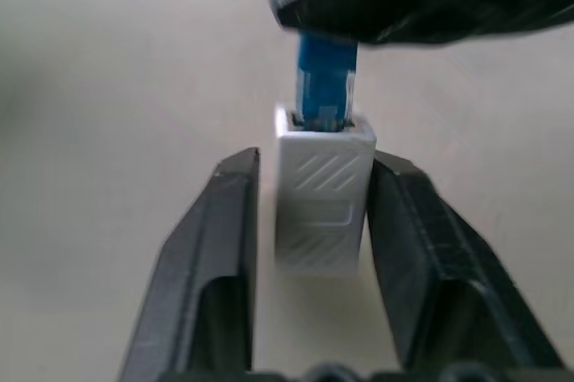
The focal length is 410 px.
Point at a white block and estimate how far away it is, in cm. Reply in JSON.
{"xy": [324, 167], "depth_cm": 8.8}
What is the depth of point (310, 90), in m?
0.086
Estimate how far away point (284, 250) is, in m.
0.096
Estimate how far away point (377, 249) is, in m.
0.087
